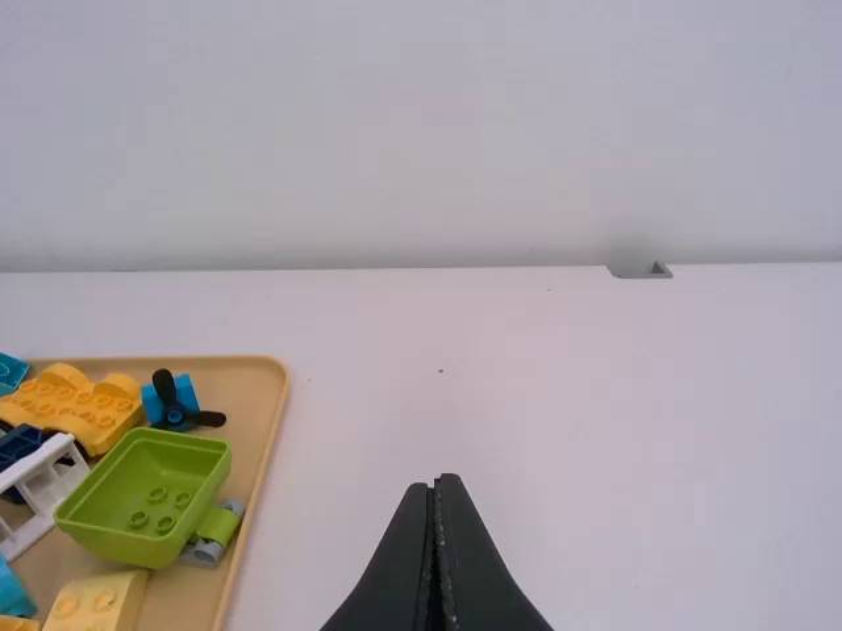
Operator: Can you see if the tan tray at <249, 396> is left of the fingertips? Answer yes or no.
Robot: yes
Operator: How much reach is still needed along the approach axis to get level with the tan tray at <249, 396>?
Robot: Along the gripper's pointing direction, the tan tray at <249, 396> lies ahead of the fingertips by 25.2 cm.
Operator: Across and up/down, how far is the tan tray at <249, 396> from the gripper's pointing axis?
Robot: The sideways and vertical offset from the gripper's axis to the tan tray at <249, 396> is 13.8 cm left and 14.9 cm down.
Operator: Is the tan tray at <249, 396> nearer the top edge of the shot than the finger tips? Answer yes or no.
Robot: Yes.
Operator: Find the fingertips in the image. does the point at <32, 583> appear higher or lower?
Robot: The point at <32, 583> is lower in the image.
